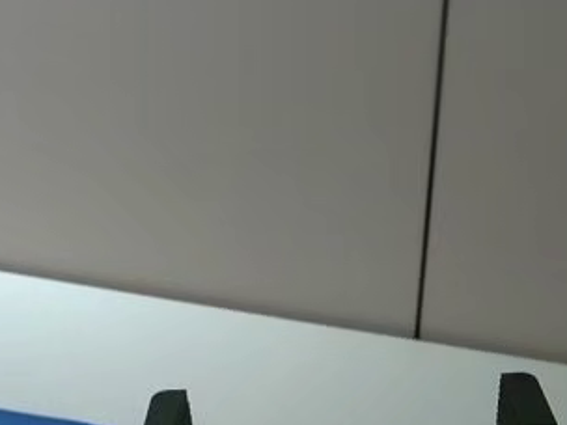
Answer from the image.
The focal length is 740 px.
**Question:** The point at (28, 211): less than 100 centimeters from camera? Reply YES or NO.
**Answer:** YES

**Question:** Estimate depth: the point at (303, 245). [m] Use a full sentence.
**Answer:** Seen from the camera, the point at (303, 245) lies at a depth of 0.567 meters.

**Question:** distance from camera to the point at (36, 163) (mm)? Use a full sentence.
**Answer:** The point at (36, 163) has a depth from the camera of 616 millimeters.

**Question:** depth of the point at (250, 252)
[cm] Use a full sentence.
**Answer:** The distance between the lens and the point at (250, 252) is 58.5 centimeters.

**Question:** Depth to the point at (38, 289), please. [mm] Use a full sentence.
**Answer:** Seen from the camera, the point at (38, 289) lies at a depth of 631 millimeters.

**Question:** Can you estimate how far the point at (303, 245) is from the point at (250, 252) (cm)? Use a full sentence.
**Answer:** The 3D distance between the point at (250, 252) and the point at (303, 245) comes to 4.5 centimeters.

